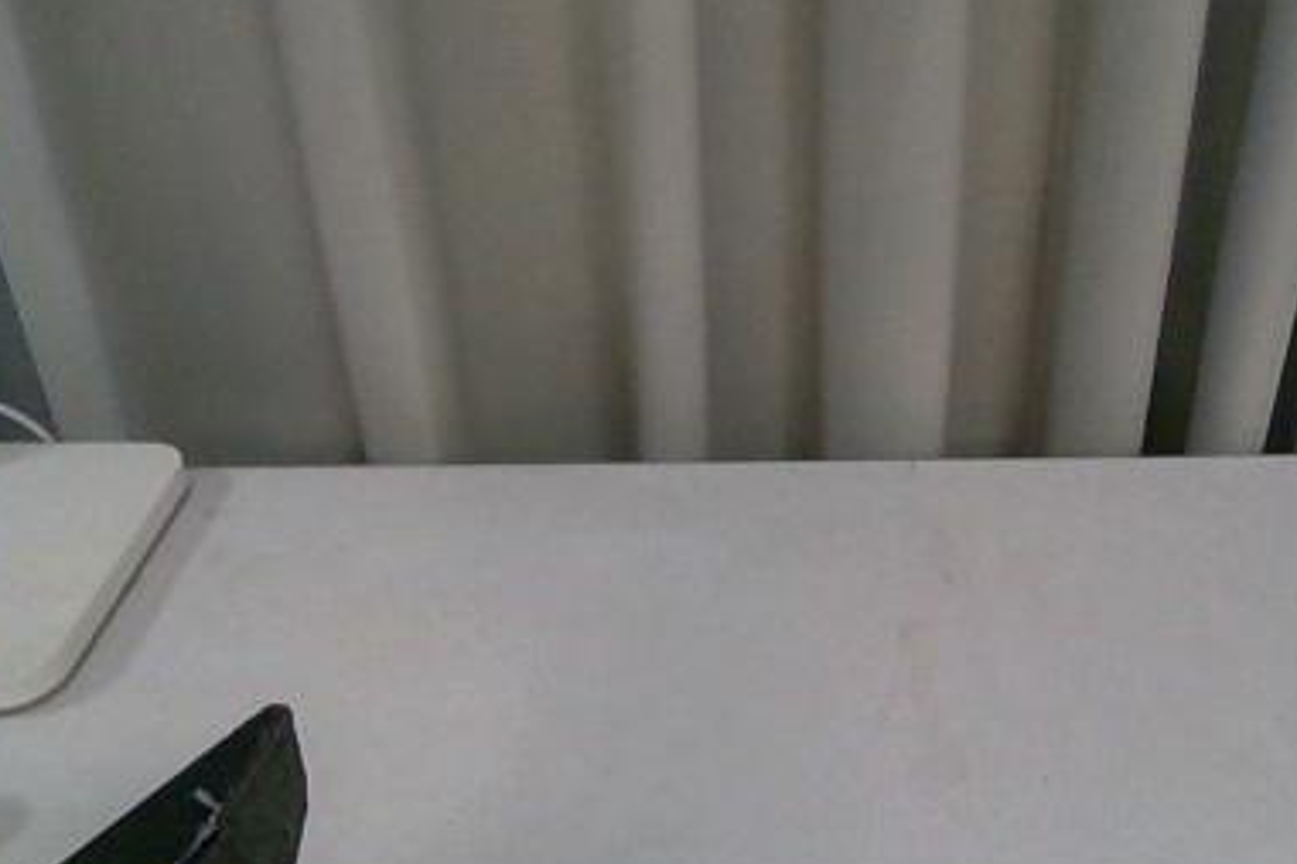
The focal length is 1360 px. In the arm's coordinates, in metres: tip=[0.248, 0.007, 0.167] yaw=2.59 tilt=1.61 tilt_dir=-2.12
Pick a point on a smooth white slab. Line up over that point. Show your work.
Smooth white slab: at (824, 848)
Where the gripper would land: below the image
Error right in the image ≈ 0.015 m
Error up in the image ≈ 0.225 m
Image right, in the arm's axes = (cos(yaw), sin(yaw)) = (cos(2.59), sin(2.59)) = (-0.852, 0.524)
Image up, in the arm's axes = (-sin(yaw), cos(yaw)) = (-0.524, -0.852)
Move = error right · image right + error up · image up = 0.015 · (-0.852, 0.524) + 0.225 · (-0.524, -0.852) = (-0.131, -0.184) m
Target = tip + move = (0.248, 0.007) + (-0.131, -0.184) = (0.117, -0.177) m
Length of the move = √((-0.131)² + (-0.184)²) = 0.226 m
Lined up before moving (within 0.02 m)? 0.226 ≥ 0.02, so no
